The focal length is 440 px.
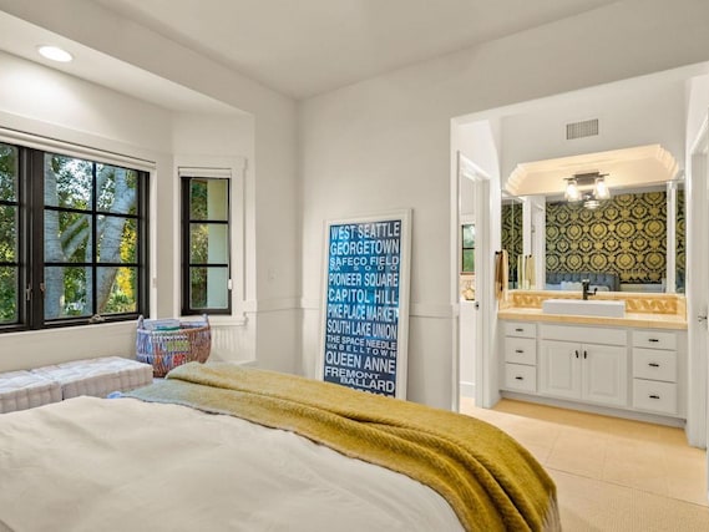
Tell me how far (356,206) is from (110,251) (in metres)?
1.82

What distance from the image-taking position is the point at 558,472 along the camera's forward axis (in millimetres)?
2700

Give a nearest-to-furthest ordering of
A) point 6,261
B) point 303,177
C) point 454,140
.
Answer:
point 6,261 < point 454,140 < point 303,177

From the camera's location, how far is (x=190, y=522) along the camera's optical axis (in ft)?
2.94

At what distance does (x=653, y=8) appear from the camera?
7.86 feet

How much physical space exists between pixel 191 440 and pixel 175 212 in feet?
7.82

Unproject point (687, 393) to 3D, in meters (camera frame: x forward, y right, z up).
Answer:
(3.36, 2.49, -0.95)

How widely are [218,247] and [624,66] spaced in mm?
2928

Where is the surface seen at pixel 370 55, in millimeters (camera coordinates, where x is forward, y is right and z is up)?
(2996, 108, 1445)

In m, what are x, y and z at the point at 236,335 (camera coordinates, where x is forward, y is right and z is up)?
(3.38, -0.93, -0.55)

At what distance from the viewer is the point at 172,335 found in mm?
2856

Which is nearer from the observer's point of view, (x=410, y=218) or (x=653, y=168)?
(x=410, y=218)

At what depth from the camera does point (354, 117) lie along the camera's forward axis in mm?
3440

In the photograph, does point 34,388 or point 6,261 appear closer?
point 34,388

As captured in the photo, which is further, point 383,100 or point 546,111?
point 546,111

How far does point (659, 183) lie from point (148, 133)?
4148mm

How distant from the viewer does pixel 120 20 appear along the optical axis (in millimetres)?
2458

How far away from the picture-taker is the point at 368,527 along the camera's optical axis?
3.01ft

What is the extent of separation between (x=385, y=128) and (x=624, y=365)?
8.76 feet

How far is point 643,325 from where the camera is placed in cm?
347

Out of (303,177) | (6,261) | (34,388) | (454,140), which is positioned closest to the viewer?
(34,388)

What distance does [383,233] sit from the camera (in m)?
3.23

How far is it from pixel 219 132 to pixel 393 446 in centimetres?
285
